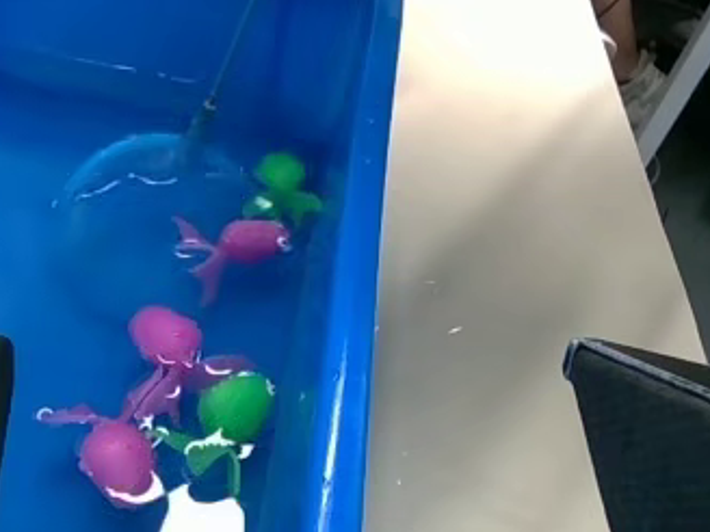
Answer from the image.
Query: Give the depth of the surface at 237,210 relative to the camera.
[A] 11.8 in
[B] 25.9 in
[C] 5.4 in
Result: [A] 11.8 in
Query: So how far away from us is the surface at 213,277 in this picture?
[A] 10.7 in
[B] 6.1 in
Result: [A] 10.7 in
Query: Taking 30 in as the threshold, is the surface at 535,191 beyond it from the camera?
[A] No
[B] Yes
Result: [A] No
Query: Please verify whether the lens is less than 20 in from the surface at 265,437.
[A] Yes
[B] No
Result: [A] Yes
Query: distance from camera to the surface at 496,386?
[A] 11.4 in
[B] 18.2 in
Result: [A] 11.4 in
Query: Range to the surface at 217,271?
[A] 5.6 in
[B] 10.8 in
[C] 21.0 in
[D] 2.9 in
Result: [B] 10.8 in
Query: From the surface at 535,191, how far is the surface at 496,386?
[A] 4.8 in
[B] 2.2 in
[C] 1.0 in
Result: [A] 4.8 in
